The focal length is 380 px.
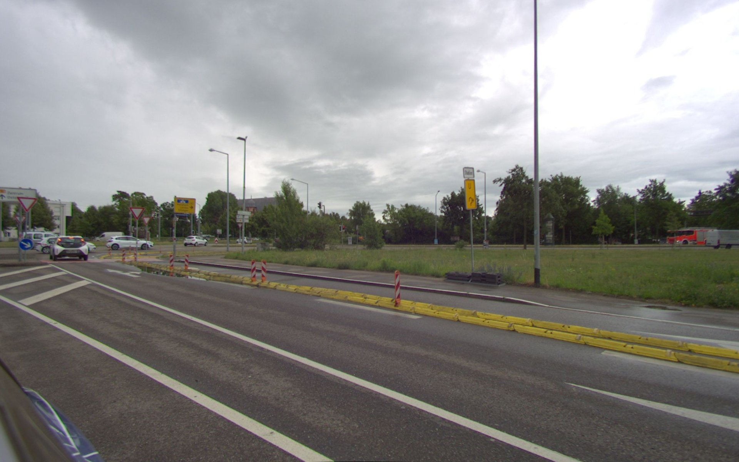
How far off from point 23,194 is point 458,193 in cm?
6383

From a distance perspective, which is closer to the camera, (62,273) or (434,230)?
(62,273)

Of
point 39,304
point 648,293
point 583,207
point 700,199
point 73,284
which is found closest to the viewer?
point 39,304

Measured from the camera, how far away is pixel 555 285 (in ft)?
35.8

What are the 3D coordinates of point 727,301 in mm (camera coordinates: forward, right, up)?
(8177, 7739, -1482)

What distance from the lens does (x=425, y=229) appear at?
79.3 meters

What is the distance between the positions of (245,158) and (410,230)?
5559cm

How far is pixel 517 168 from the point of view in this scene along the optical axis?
4911cm

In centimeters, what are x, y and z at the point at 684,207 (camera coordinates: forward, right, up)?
(7469, 6230, 416)

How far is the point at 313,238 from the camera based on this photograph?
3549 centimetres

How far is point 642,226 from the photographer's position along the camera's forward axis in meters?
77.3

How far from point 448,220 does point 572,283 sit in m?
64.4

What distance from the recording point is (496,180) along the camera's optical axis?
50.3m

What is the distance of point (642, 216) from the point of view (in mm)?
77213

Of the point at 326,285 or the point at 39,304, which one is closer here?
the point at 39,304

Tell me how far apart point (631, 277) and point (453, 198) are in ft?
201

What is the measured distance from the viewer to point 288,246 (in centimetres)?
3203

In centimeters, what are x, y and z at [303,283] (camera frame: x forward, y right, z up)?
(1291, -202, -176)

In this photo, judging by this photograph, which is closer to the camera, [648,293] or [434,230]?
[648,293]

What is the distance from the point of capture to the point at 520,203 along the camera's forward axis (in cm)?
4771

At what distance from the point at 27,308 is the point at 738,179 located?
69121mm

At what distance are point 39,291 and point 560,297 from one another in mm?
13542

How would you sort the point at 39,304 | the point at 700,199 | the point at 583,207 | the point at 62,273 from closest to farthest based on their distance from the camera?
1. the point at 39,304
2. the point at 62,273
3. the point at 583,207
4. the point at 700,199
